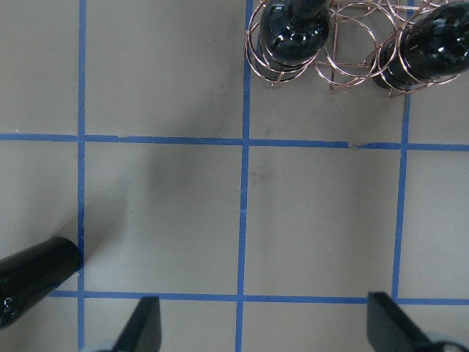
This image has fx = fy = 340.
* **the bottle near x=34, y=270 fingertip range:** 36 centimeters
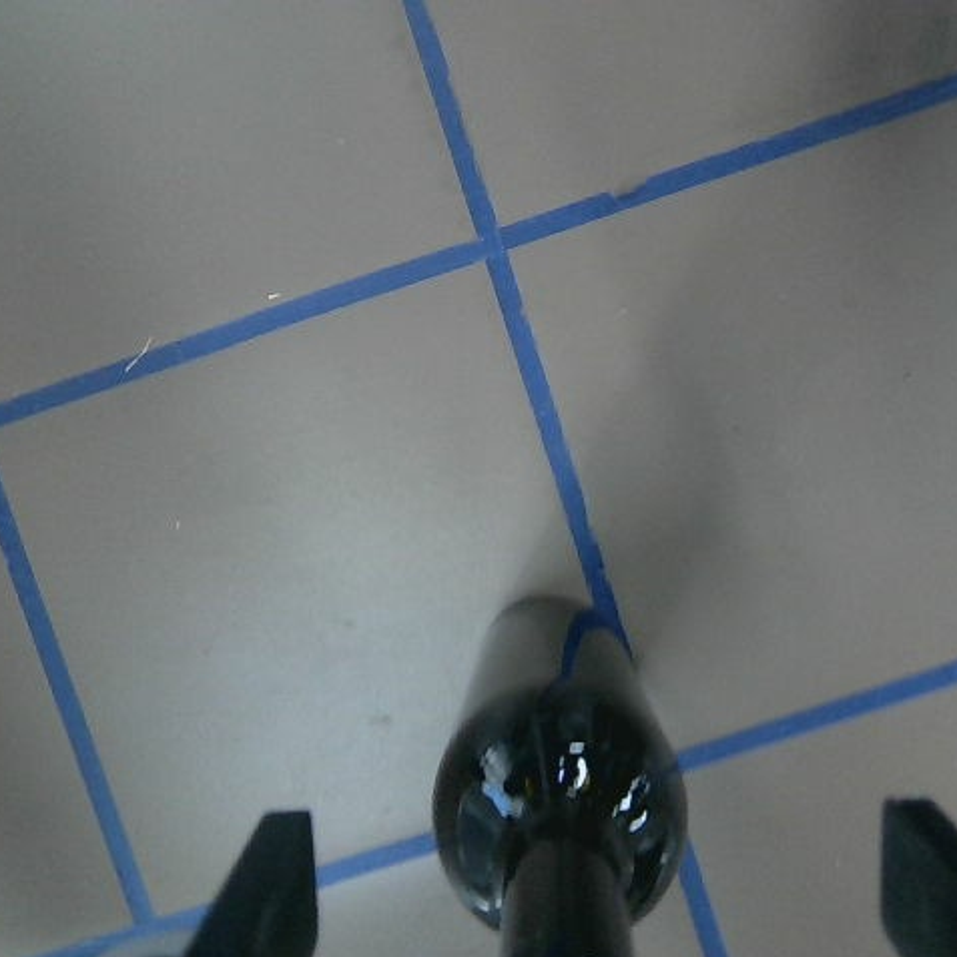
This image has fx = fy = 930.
* **the bottle fingertip range:** 8 centimeters
